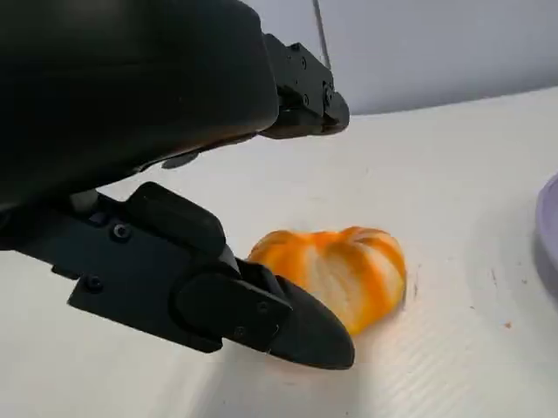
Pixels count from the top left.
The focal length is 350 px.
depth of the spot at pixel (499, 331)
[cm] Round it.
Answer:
19 centimetres
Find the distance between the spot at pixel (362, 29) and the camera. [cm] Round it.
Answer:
42 centimetres
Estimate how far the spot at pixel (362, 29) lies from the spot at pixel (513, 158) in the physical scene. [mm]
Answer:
241 millimetres
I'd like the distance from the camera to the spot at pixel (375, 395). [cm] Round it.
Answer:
18 centimetres
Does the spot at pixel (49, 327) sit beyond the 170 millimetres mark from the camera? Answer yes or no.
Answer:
yes
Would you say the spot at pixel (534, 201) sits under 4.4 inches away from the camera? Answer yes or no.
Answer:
no
